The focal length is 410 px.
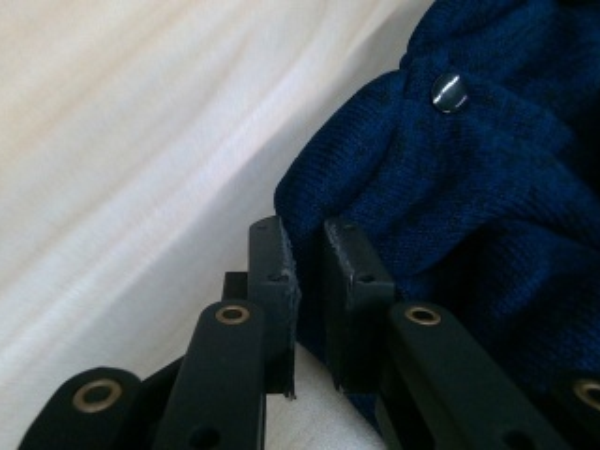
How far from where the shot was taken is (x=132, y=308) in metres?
0.128

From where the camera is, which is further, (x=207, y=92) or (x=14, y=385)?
(x=207, y=92)

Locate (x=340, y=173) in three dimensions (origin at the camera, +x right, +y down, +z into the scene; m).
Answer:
(0.009, -0.012, 0.099)

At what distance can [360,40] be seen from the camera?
174 mm

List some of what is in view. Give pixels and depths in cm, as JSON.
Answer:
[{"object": "small shiny snap button", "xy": [449, 90], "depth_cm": 11.7}, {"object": "pale table", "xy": [59, 169], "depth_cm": 13.6}, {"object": "blue knit", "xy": [471, 214], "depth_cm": 10.8}]

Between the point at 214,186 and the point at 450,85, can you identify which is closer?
the point at 450,85

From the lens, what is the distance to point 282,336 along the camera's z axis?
0.078 metres

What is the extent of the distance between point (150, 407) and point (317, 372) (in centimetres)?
8.1

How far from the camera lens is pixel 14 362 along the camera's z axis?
0.387ft

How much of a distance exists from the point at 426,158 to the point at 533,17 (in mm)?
72

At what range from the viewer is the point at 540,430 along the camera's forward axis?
5.0 centimetres

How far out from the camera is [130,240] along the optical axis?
13.4 cm

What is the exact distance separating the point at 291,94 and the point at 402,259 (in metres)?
0.084

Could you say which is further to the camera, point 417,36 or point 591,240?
point 417,36

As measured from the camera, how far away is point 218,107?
0.154 m

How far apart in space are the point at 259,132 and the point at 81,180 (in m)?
0.066

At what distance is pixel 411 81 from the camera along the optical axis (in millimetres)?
116

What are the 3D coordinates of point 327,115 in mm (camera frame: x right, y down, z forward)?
(10, -43, 161)
